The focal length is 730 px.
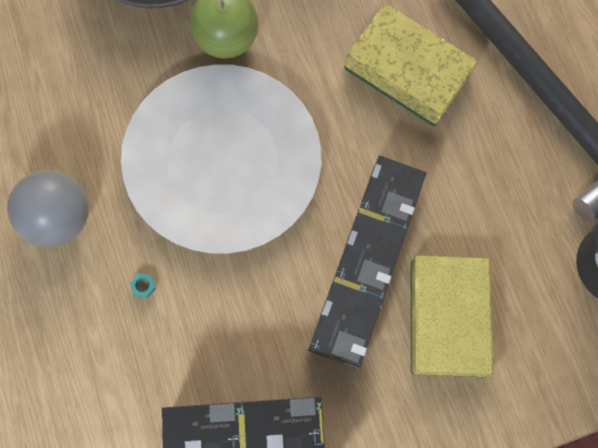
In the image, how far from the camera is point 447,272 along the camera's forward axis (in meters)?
0.640

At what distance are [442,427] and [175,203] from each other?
30.9 centimetres

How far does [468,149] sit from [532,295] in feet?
0.487

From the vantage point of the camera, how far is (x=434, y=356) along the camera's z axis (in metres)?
0.622

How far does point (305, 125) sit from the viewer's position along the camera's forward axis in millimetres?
678

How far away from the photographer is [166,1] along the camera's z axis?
0.702 m

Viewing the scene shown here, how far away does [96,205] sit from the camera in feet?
2.185

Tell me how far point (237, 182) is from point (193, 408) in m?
0.216

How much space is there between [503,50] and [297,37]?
7.88 inches

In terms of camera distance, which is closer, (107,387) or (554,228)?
(107,387)

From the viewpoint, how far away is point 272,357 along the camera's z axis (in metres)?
0.640

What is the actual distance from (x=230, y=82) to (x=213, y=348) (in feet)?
0.814

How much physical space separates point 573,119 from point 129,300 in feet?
1.449

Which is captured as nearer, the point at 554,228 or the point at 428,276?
the point at 428,276

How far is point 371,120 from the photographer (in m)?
0.698

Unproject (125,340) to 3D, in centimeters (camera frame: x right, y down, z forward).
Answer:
(-15.2, 10.2, 63.8)

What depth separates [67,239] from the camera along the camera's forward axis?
62.2cm

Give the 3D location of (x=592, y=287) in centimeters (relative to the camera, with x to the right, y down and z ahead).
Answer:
(26.5, 5.8, 65.6)

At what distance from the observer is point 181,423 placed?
1.811 ft

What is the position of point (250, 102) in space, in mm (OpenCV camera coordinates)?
(-45, -115, 688)
